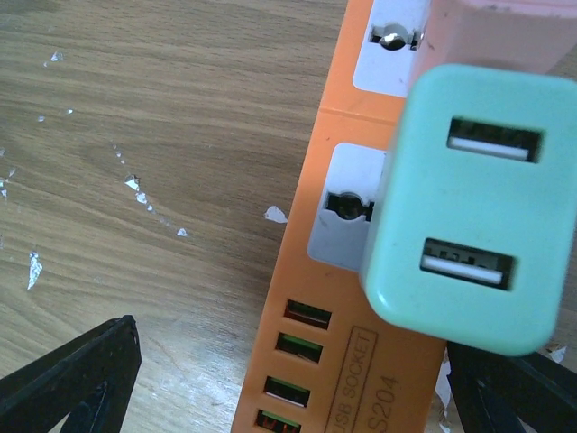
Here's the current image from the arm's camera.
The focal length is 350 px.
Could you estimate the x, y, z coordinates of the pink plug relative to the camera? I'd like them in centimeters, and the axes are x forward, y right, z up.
(5.6, 3.4, 3.0)
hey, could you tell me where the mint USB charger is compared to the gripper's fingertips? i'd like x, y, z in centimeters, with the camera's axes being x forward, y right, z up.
(-4.7, 2.5, 3.4)
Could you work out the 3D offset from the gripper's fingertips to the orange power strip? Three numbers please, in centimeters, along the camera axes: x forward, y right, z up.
(0.0, 0.3, 1.8)
